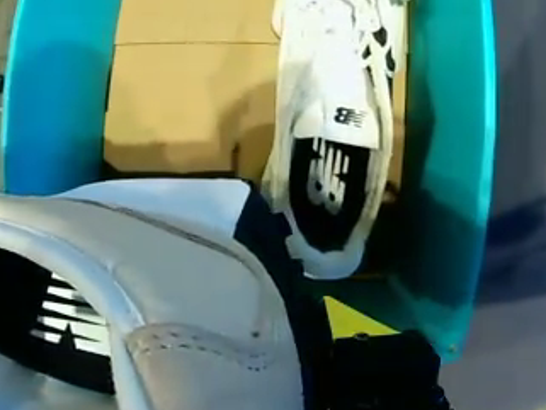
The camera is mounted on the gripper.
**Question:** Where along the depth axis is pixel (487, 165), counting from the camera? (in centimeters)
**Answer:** around 17.4 cm

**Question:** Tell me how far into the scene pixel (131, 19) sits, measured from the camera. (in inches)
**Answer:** around 11.6 in

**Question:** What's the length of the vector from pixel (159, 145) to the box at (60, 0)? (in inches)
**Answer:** around 6.2 in

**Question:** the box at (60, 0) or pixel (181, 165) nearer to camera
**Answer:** the box at (60, 0)

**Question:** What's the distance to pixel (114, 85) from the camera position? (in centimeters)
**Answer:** around 30.6 cm

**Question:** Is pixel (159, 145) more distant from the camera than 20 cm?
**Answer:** yep

